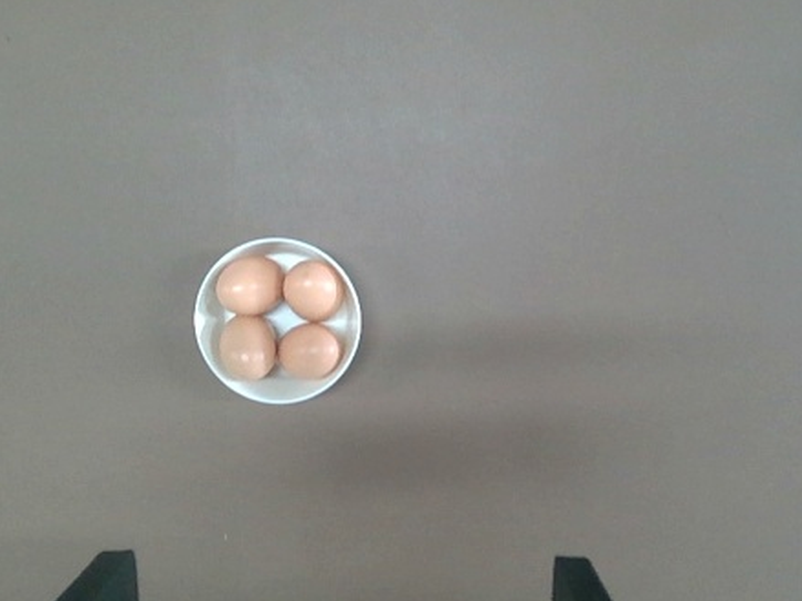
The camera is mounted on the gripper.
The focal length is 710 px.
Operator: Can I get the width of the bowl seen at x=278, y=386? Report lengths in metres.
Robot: Probably around 0.120 metres.
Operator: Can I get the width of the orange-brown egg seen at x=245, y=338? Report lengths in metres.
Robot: Probably around 0.042 metres.
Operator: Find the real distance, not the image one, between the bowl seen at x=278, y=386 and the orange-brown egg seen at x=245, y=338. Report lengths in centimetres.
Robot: It's about 4.4 centimetres.
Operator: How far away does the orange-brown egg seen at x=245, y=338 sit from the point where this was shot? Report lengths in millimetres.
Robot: The depth is 506 millimetres.
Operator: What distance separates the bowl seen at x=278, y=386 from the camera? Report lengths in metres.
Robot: Estimated at 0.522 metres.
